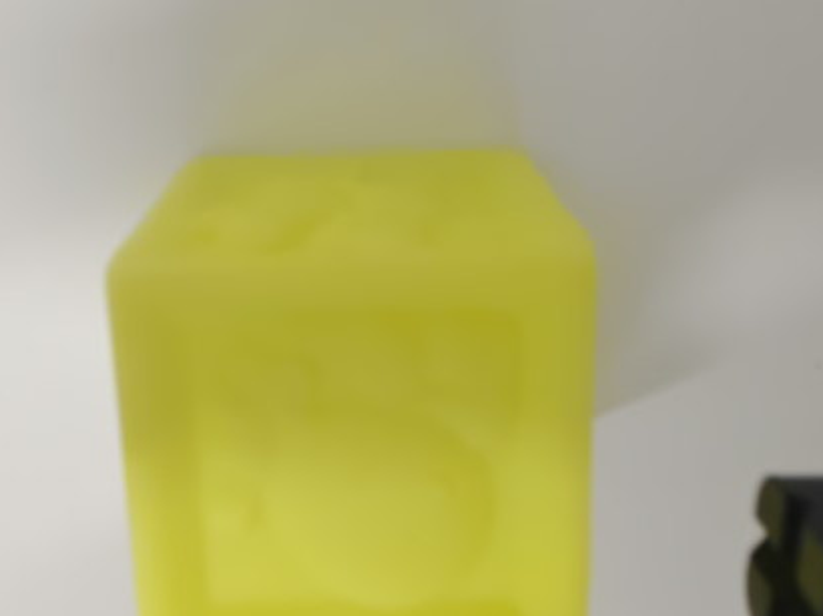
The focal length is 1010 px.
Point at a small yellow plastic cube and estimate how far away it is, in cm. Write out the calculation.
Position in the image: (354, 334)
Edge pixels: (123, 415), (588, 409)
Span in the image = √((588 − 123)² + (415 − 409)²) = 465 px
Real span ≈ 5.4 cm
Distance from the camera = focal length × real span ÷ span in the image = 1010 × 5.4 ÷ 465 = 11.7 cm
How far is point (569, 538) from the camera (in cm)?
12.3
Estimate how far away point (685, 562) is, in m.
0.182
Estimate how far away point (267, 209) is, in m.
0.134
